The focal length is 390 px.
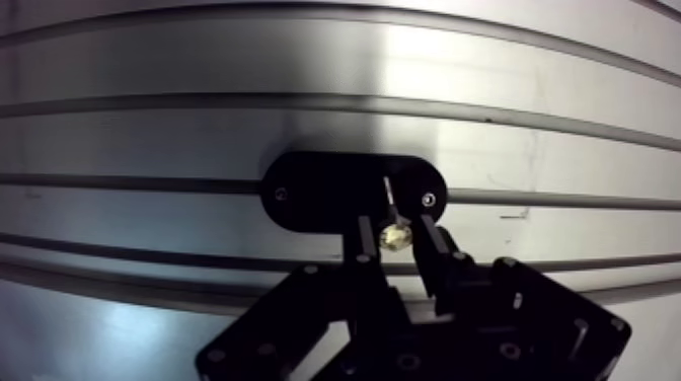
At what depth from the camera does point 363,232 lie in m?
0.160

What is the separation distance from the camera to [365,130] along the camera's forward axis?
0.692 feet

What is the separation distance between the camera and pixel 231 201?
22.3 centimetres

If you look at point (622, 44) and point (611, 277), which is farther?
point (611, 277)

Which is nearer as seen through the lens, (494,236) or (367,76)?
(367,76)

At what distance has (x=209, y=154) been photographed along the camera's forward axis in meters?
0.214

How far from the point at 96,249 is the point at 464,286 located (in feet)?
0.776

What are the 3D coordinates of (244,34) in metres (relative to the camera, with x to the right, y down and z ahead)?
(-0.043, -0.086, 0.193)

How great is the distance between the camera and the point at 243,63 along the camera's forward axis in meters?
0.198

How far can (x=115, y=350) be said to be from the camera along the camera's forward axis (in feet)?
0.812

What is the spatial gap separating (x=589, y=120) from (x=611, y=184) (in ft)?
0.176

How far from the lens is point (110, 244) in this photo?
0.232m

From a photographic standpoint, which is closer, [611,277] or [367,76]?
[367,76]

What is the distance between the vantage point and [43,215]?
22.6 cm

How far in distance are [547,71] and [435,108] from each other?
0.254 ft

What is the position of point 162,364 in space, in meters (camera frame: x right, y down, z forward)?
(-0.121, 0.126, 0.251)

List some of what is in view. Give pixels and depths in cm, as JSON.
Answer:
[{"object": "black oval plate", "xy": [315, 189], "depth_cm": 21.1}]

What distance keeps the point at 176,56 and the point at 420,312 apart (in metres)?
0.219
